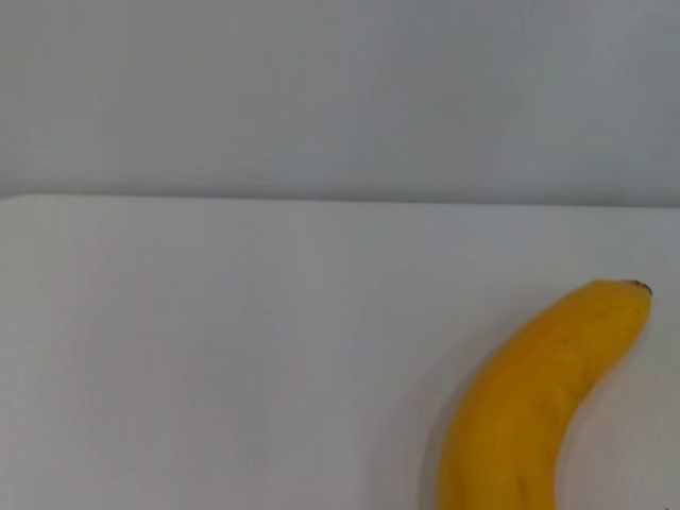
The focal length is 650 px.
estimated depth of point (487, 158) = 386 mm
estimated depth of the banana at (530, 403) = 244 mm
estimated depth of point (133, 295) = 327 mm
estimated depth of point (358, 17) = 321 mm
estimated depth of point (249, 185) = 395 mm
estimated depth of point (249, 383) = 292 mm
